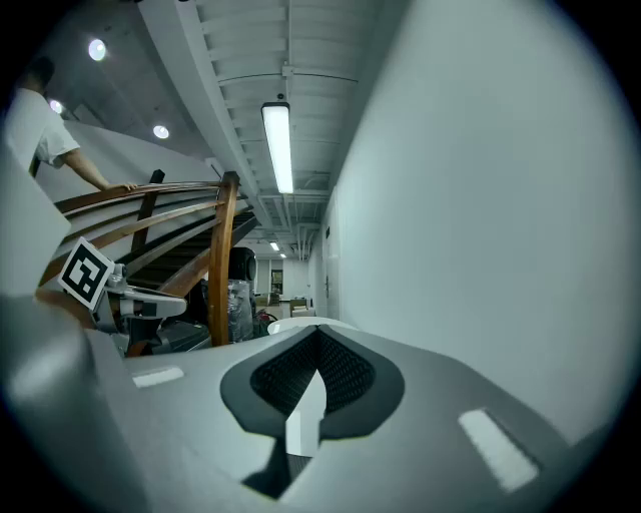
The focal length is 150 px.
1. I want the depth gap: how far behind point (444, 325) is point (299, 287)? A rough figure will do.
4.2 metres.
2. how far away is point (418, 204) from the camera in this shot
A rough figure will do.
0.5 metres.
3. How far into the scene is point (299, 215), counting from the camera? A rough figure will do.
2.9 metres.
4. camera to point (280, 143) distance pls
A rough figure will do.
1.1 metres.
